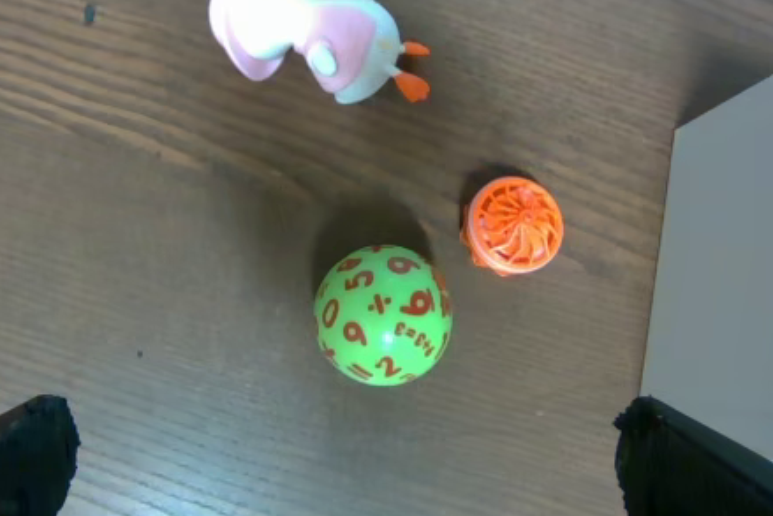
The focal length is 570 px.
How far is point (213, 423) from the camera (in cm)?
28.9
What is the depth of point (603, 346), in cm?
32.0
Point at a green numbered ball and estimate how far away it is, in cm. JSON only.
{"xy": [381, 310], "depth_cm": 24.5}
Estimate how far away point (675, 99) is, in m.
0.360
